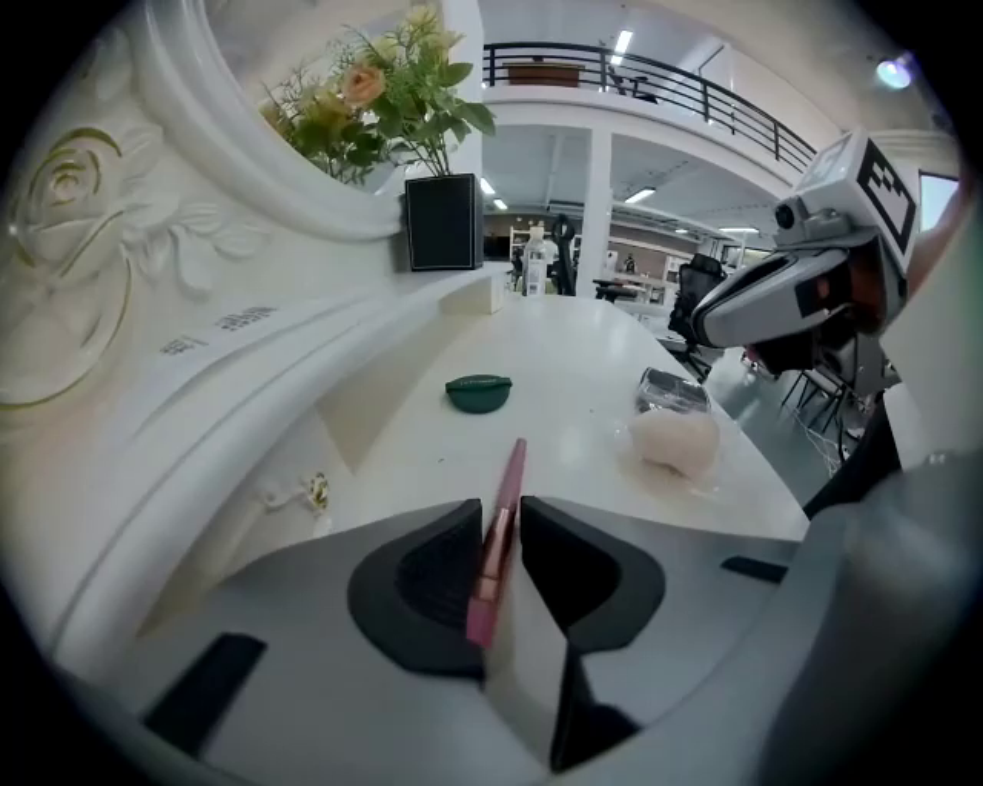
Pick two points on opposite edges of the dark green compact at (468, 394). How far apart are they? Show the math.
True size ~ 5.2 cm
Edge pixels: (446, 394), (509, 394)
Size in the image = 509 - 446 = 63 px
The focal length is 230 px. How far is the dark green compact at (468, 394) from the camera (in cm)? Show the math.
Distance from the camera = focal length * true size / size in the image = 230 * 5.2 / 63 = 19.0 cm
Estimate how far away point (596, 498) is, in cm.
11.8
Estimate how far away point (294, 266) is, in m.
0.139
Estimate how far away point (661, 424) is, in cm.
12.9
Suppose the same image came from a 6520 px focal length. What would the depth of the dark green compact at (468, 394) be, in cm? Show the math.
Distance from the camera = focal length * true size / size in the image = 6520 * 5.2 / 63 = 538.2 cm
